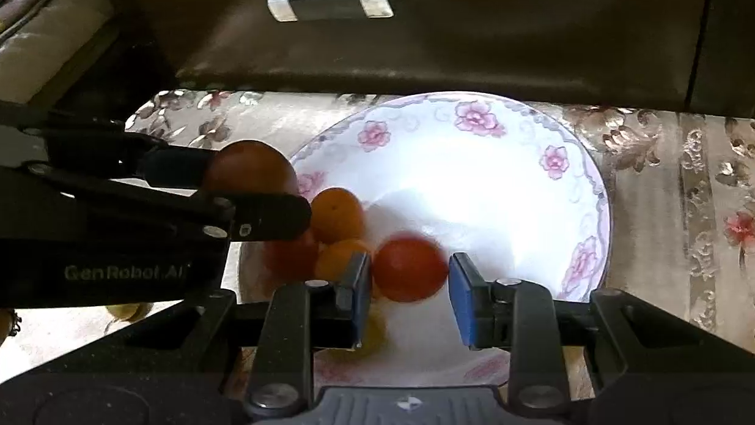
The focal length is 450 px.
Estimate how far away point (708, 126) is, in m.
0.23
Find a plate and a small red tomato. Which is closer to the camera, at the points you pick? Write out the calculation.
Plate: at (486, 176), depth ≈ 24.7 cm
Small red tomato: at (408, 264), depth ≈ 19.5 cm
Comparison: 19.5 < 24.7
Closer to the camera: small red tomato
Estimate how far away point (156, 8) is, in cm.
35.0
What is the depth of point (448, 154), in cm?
26.3
